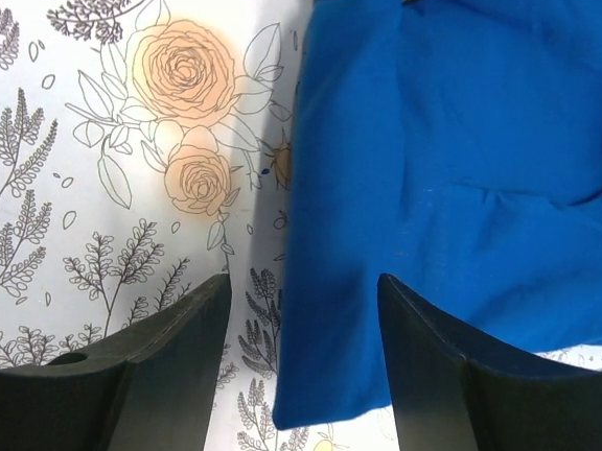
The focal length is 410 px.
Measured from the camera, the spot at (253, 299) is 6.9 in away.
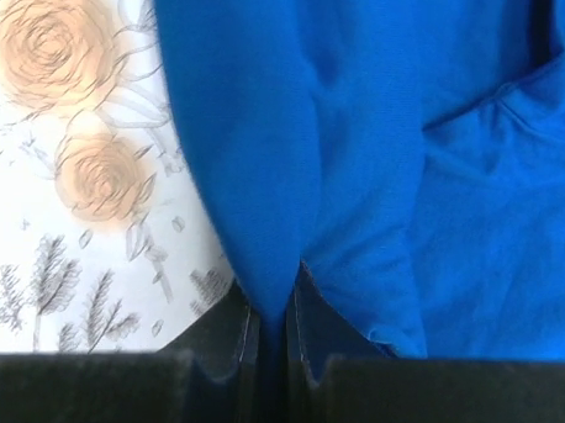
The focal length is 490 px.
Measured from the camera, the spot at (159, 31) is 5.7 in away.
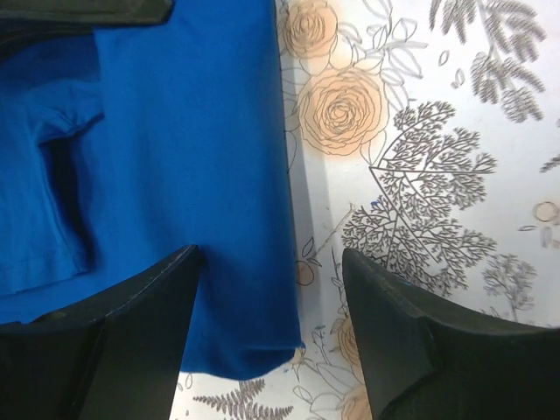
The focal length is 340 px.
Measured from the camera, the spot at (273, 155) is 6.0 in away.
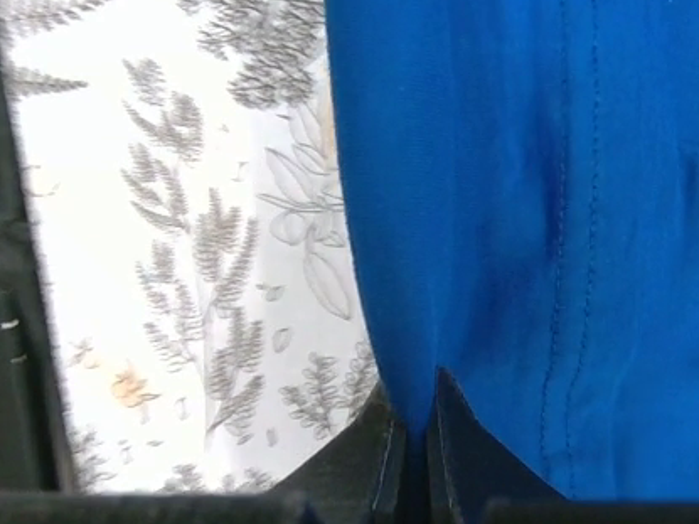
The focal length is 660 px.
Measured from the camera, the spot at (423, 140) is 5.4 in away.
